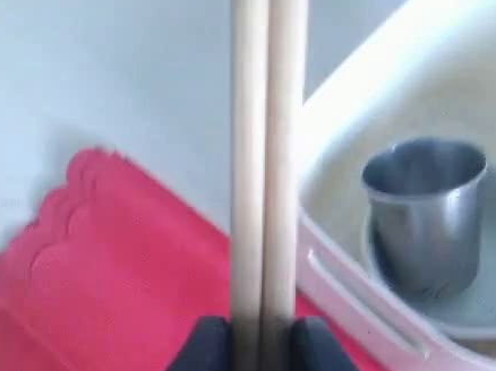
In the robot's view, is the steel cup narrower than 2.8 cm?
nope
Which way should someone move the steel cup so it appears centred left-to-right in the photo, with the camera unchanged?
left
